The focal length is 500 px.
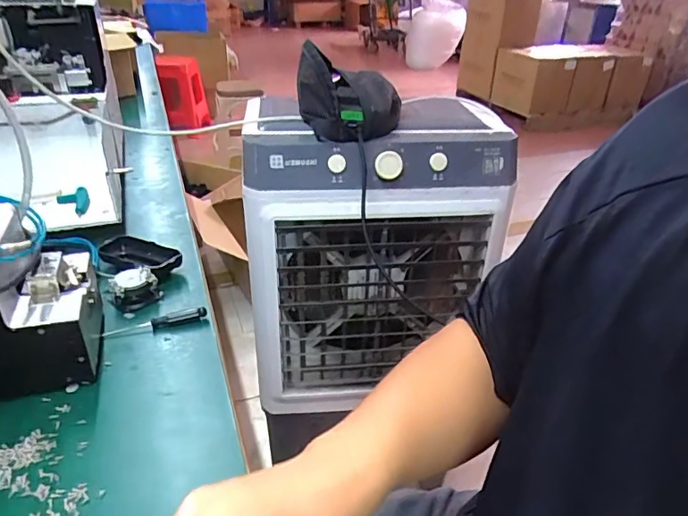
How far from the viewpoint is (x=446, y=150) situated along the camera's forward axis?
0.721m

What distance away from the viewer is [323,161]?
27.65 inches

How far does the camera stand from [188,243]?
703 millimetres

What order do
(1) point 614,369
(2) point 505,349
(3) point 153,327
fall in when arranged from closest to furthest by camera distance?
(1) point 614,369
(2) point 505,349
(3) point 153,327

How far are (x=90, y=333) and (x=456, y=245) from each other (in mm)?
526

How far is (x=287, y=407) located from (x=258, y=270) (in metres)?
0.273

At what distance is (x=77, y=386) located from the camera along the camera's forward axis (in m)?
0.478

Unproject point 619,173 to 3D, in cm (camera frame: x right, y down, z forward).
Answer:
(16.1, -4.9, 29.0)

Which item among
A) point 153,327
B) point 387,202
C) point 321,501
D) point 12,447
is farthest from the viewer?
point 387,202

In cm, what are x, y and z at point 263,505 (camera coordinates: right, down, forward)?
(-4.5, 13.9, 27.9)

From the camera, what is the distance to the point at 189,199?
5.921 feet

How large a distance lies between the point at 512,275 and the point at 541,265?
4.4 cm

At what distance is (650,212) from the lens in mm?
264

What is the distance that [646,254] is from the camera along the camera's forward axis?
10.14 inches

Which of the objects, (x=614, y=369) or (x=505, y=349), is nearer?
(x=614, y=369)

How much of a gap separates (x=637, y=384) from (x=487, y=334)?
6.31 inches

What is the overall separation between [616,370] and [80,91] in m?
0.864

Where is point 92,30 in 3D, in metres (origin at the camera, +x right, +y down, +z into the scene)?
(-0.433, -0.392, 0.857)

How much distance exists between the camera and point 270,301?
0.809m

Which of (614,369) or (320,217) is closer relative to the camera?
(614,369)

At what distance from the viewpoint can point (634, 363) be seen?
0.248 metres

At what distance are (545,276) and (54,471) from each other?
0.408 metres
